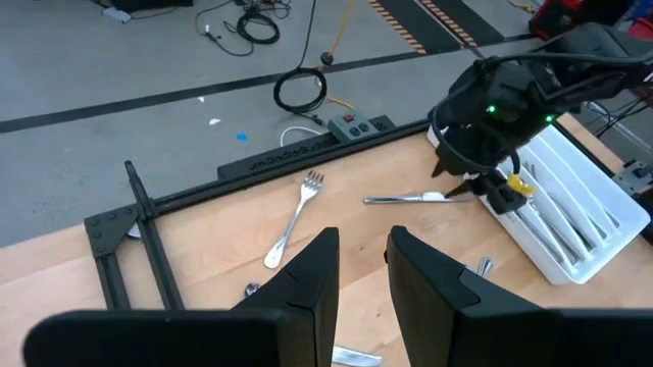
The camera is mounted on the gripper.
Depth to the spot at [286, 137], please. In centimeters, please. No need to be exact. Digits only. 179
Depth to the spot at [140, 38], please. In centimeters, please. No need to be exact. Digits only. 198
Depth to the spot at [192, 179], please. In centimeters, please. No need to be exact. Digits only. 152
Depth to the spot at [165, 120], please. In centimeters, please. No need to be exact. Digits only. 168
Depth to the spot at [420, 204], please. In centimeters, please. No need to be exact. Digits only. 60
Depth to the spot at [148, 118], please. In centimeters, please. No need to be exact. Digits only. 166
